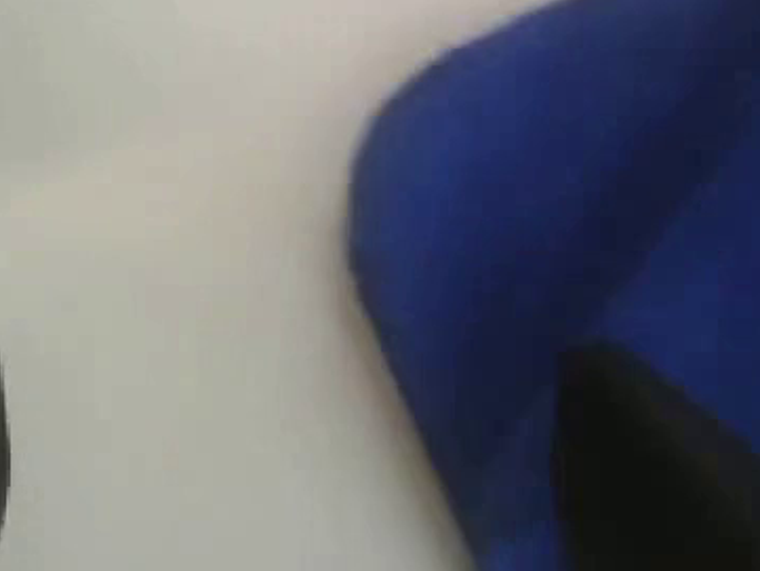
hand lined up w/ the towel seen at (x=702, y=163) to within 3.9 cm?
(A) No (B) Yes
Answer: (A)
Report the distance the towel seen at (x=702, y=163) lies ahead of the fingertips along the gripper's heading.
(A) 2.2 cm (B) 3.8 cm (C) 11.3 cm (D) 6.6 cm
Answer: (D)
